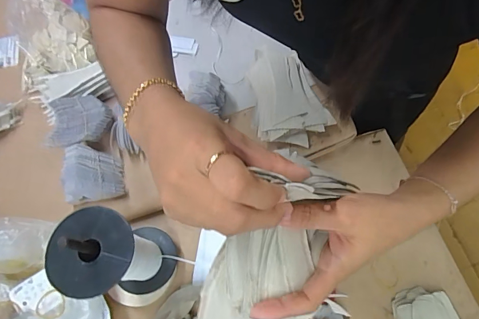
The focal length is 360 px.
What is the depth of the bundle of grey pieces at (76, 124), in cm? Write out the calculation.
Edge pixels: (53, 121), (113, 121)
Real span ≈ 9.7 cm
Span in pixels = 113 - 53 = 60 px
Distance from the camera = focal length × real span / span in pixels = 360 × 9.7 / 60 = 58.2 cm
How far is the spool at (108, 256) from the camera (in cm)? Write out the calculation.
Edge pixels: (45, 261), (176, 261)
Real span ≈ 17.7 cm
Span in pixels = 176 - 45 = 131 px
Distance from the camera = focal length × real span / span in pixels = 360 × 17.7 / 131 = 48.6 cm
